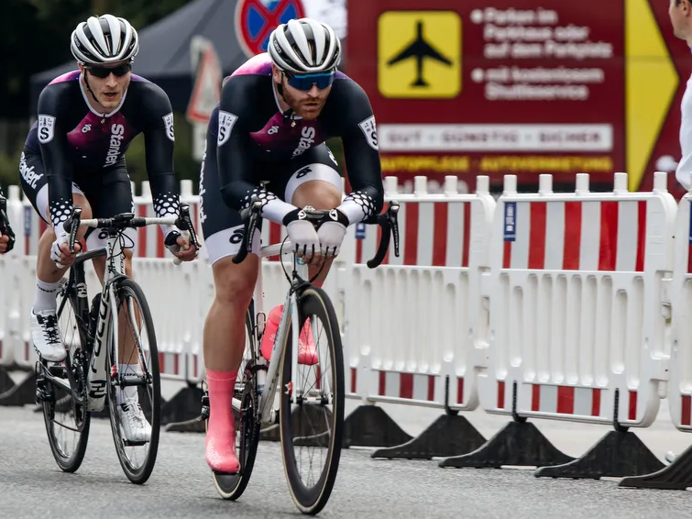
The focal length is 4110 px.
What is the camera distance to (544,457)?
20070mm

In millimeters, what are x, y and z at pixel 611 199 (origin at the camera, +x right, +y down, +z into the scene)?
(1258, -284, 19471)

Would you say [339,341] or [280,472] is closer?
[339,341]

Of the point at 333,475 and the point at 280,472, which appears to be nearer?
the point at 333,475

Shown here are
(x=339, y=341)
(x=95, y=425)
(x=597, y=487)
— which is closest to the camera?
(x=339, y=341)

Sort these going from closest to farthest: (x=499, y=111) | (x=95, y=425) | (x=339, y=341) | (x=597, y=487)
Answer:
(x=339, y=341)
(x=597, y=487)
(x=95, y=425)
(x=499, y=111)

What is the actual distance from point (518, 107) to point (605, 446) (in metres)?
17.9

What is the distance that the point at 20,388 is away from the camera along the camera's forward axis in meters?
28.3

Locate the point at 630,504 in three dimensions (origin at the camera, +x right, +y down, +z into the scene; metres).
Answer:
(1.16, 1.00, 16.85)

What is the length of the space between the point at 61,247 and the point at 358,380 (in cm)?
469

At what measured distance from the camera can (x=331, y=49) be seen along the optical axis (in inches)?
605

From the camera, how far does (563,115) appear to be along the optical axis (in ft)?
121

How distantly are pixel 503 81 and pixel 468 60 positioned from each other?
0.38 m

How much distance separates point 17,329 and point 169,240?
12.4 metres

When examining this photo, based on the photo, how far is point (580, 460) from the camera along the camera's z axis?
19134 millimetres

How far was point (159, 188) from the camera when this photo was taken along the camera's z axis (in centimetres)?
1802

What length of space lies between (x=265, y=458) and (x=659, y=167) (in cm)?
1636

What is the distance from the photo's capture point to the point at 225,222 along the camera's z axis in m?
16.2

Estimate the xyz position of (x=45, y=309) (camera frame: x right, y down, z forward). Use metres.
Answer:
(-1.39, 0.23, 19.02)

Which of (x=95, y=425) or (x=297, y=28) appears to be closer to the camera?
(x=297, y=28)

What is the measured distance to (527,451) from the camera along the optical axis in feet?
66.0

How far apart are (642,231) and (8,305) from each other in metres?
11.7

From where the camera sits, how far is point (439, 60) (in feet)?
121
